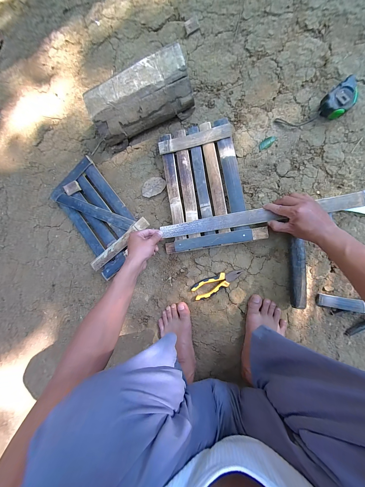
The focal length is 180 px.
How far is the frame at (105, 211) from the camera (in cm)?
58.3
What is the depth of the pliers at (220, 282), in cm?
50.9
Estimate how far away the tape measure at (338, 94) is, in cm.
46.0
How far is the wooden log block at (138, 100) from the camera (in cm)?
51.7
